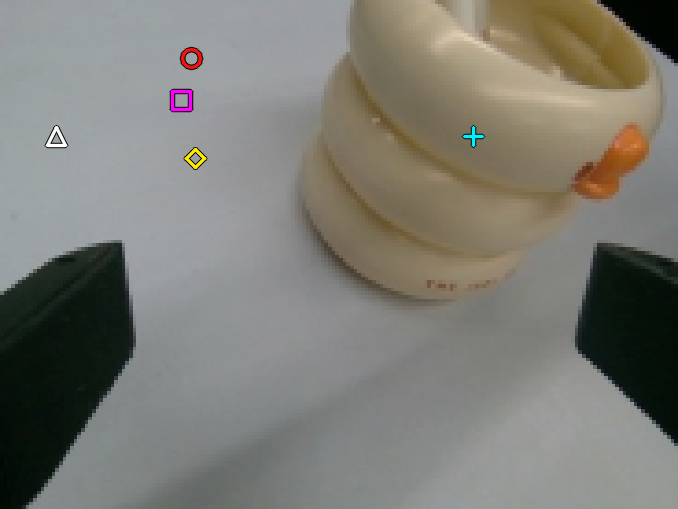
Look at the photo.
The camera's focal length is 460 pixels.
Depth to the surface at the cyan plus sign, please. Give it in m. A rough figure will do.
0.12 m.
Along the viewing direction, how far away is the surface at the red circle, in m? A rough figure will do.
0.23 m.
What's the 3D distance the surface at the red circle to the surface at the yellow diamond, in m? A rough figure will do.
0.07 m.
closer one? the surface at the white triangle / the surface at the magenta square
The surface at the white triangle.
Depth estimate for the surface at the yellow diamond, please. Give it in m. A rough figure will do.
0.20 m.
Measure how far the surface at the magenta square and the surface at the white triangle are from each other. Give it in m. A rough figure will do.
0.06 m.
